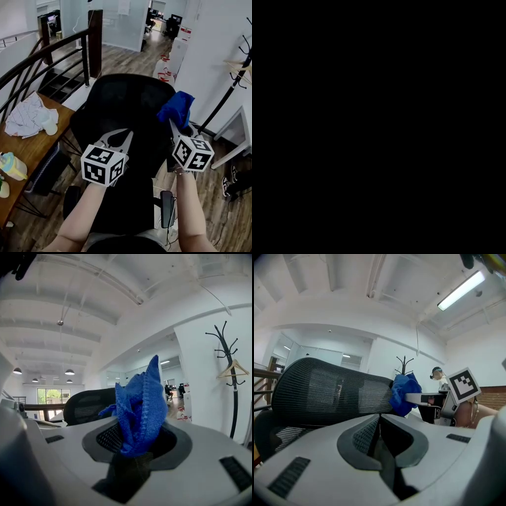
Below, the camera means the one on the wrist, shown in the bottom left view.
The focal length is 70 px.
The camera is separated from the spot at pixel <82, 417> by 25 cm.
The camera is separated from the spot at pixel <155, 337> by 136 cm.
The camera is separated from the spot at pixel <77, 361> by 456 cm.
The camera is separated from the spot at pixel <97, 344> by 361 cm.
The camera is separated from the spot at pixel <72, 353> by 363 cm.
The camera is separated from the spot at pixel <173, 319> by 93 cm.
